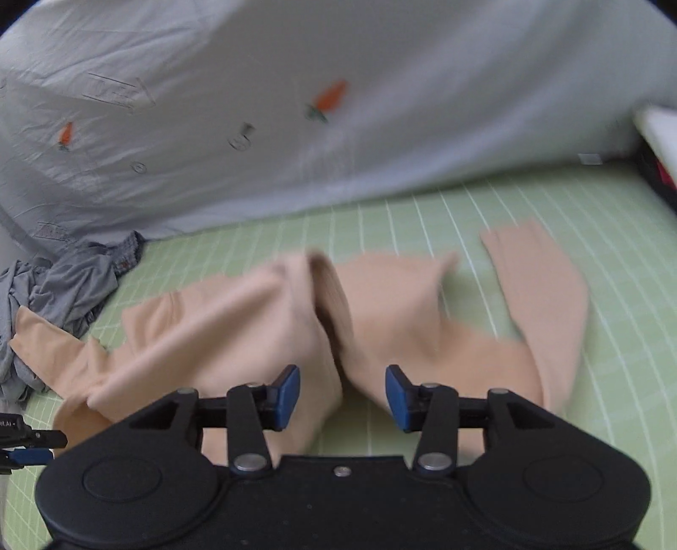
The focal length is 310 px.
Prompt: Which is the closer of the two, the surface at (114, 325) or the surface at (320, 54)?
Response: The surface at (320, 54).

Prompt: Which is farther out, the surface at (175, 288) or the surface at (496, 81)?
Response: The surface at (175, 288).

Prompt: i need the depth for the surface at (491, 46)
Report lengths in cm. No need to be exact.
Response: 24 cm.

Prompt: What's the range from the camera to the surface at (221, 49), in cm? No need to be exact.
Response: 26 cm.

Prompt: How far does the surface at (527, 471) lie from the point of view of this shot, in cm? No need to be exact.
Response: 5 cm.

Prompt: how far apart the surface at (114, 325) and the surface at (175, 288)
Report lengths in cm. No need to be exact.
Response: 13 cm.

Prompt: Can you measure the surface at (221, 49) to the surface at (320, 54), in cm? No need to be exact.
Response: 12 cm.

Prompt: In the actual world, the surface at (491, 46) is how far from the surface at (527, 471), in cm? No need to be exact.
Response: 39 cm.

